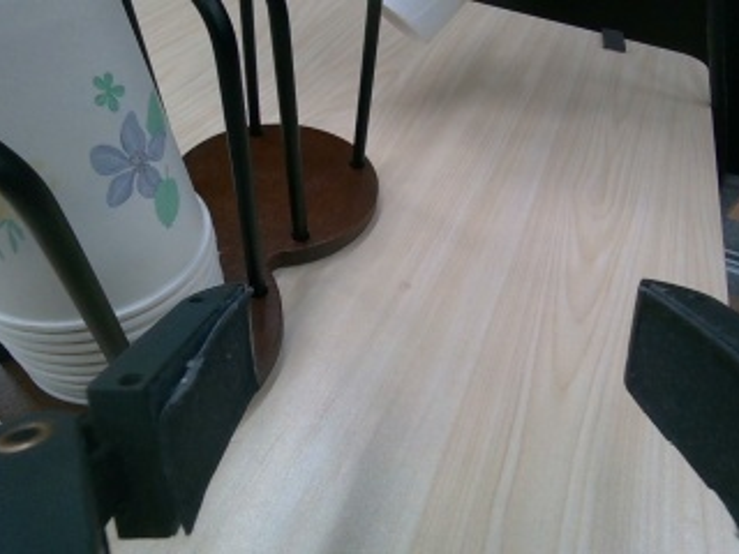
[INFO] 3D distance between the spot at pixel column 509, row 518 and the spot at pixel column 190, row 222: 14 centimetres
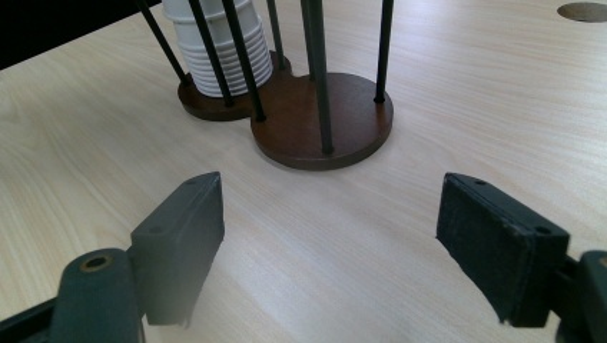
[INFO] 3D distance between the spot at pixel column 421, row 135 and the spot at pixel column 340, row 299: 13 centimetres
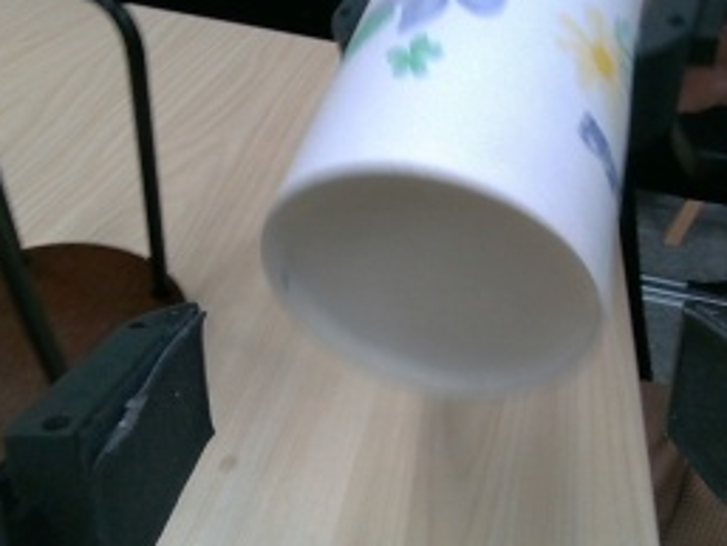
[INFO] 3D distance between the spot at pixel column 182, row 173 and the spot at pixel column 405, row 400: 19 centimetres
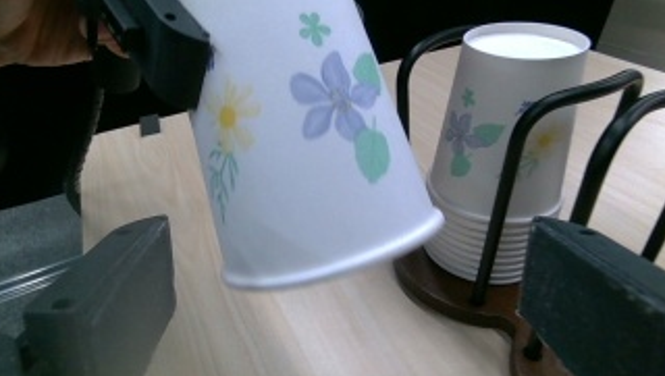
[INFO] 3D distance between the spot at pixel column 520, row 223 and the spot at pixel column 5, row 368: 22 centimetres
